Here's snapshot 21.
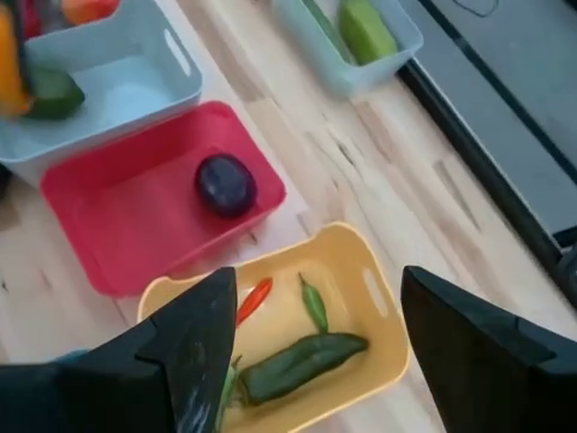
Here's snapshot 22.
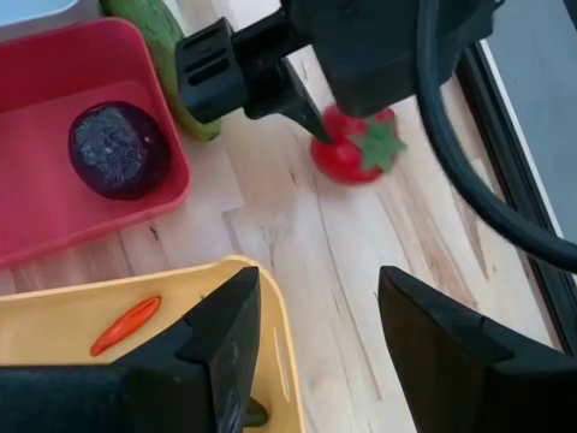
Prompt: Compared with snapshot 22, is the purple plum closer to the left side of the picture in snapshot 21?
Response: no

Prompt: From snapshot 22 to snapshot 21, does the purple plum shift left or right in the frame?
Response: right

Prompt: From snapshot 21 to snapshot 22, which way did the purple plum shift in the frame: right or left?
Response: left

